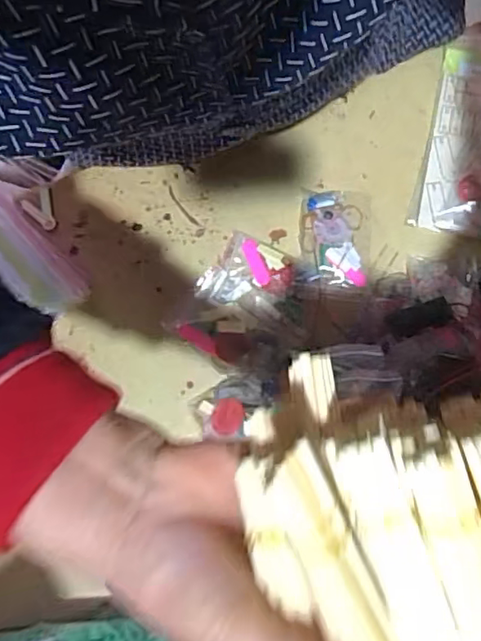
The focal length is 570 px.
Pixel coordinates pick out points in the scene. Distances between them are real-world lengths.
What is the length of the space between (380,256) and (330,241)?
0.182 ft

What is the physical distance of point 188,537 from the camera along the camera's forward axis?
235 millimetres

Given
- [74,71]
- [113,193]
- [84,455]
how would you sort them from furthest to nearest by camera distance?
[113,193] → [84,455] → [74,71]

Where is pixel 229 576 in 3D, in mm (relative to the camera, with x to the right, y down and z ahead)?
(-2, 91, 229)

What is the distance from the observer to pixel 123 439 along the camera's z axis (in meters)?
0.258

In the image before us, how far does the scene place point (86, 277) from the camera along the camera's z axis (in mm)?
607

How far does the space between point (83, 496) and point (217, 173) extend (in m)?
0.426

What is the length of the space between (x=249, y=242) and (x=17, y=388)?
0.356 m

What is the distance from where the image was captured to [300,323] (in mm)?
557

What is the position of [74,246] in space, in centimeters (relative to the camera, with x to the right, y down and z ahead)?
(-16.6, -8.2, 61.7)

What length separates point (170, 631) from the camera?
0.732ft

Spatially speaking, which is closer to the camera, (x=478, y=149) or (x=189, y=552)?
(x=189, y=552)

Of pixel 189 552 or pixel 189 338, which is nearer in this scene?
pixel 189 552

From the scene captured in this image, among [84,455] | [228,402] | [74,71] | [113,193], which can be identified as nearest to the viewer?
[74,71]

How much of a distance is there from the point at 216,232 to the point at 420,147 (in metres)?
0.236

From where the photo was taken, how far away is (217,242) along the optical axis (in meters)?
0.596

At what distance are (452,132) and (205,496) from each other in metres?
0.475

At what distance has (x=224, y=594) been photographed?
0.223 meters

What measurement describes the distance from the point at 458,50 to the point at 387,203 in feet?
0.641

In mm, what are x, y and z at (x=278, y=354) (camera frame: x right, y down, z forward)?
(40, 29, 556)

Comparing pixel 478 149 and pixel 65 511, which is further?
pixel 478 149

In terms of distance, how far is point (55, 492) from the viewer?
24.1cm

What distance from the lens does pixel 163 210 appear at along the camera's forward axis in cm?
60.8
